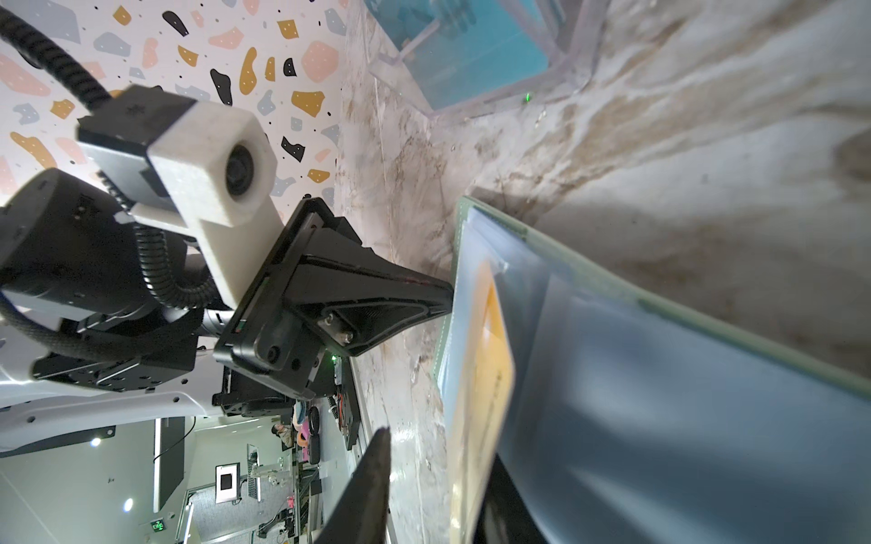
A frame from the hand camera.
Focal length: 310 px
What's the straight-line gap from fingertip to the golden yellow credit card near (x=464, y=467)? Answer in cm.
approx. 1.3 cm

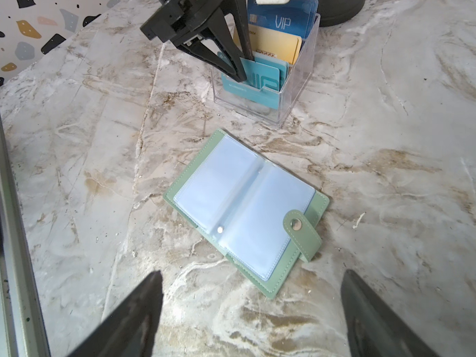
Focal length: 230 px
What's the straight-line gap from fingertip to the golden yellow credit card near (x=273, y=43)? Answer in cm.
approx. 24.5 cm

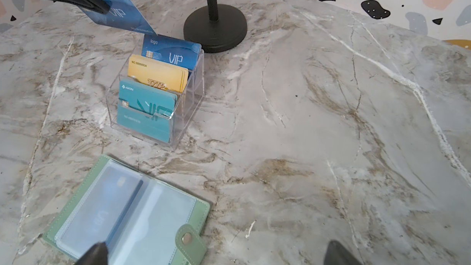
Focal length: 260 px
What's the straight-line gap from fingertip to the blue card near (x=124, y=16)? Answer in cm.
approx. 22.1 cm

